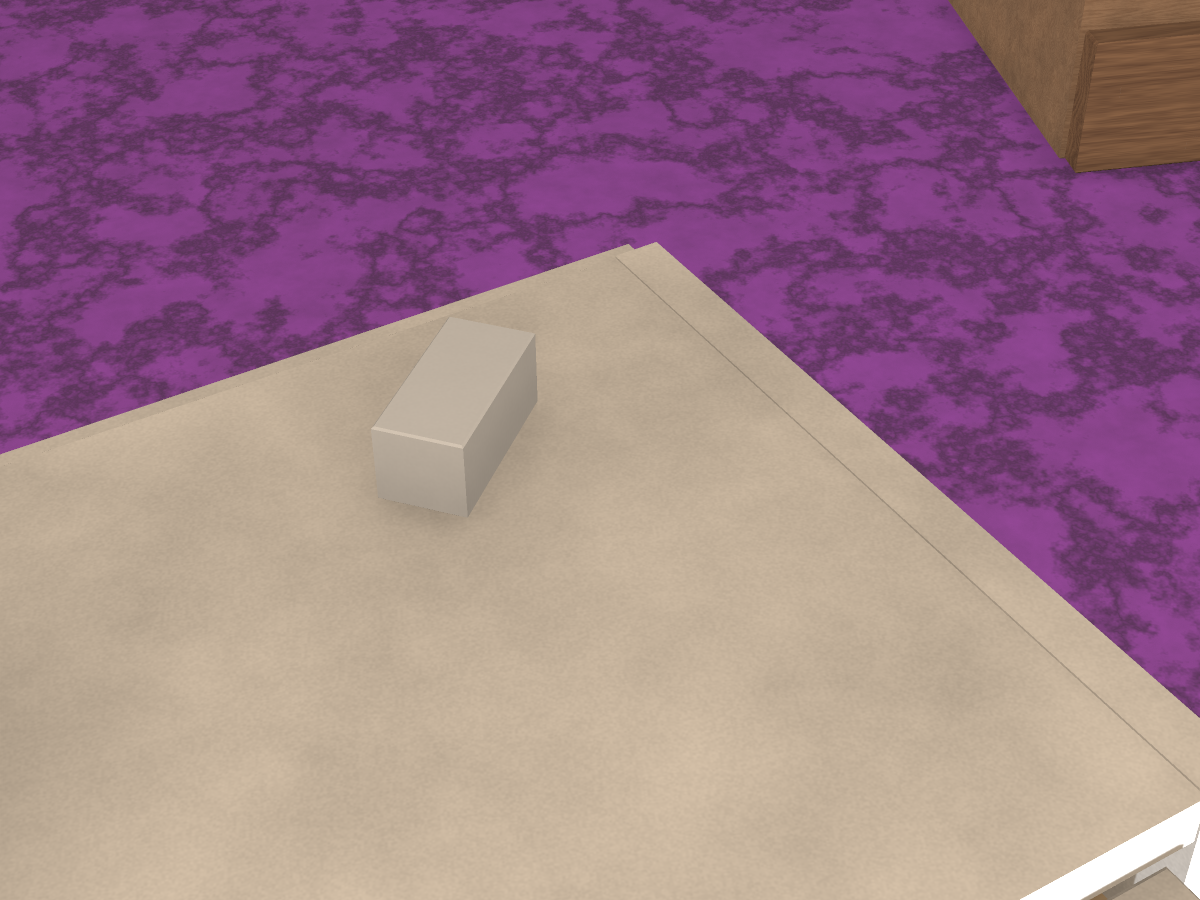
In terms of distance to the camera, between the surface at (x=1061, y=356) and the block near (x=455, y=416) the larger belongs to the surface at (x=1061, y=356).
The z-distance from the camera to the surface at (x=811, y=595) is 0.37 m.
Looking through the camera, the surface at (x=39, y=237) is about 2.73 m away.
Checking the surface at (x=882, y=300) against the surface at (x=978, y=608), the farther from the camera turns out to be the surface at (x=882, y=300).
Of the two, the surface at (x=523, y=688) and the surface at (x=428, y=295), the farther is the surface at (x=428, y=295).
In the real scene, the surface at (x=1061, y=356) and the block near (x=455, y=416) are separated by 2.20 m, point to point.
